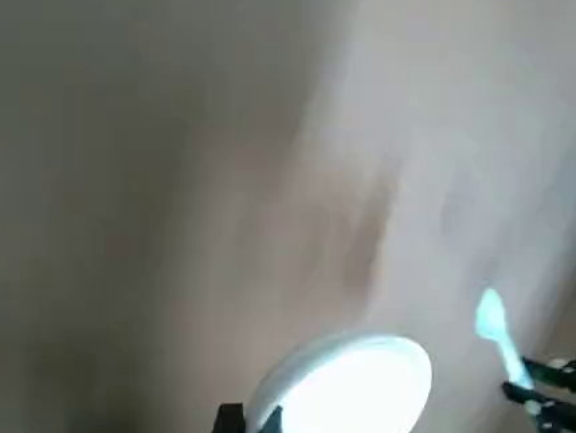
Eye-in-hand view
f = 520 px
How far does pixel column 502, row 227 lie from the point of view of this shot? 554 millimeters.
How far does pixel column 24, row 22 lie from the point of view of this shot? 270 millimeters.
How far does pixel column 114, row 127 lie from the point of view of this shot? 312 millimeters.
How far does pixel column 185, row 209 lie from the point of view of this shot? 357 millimeters.
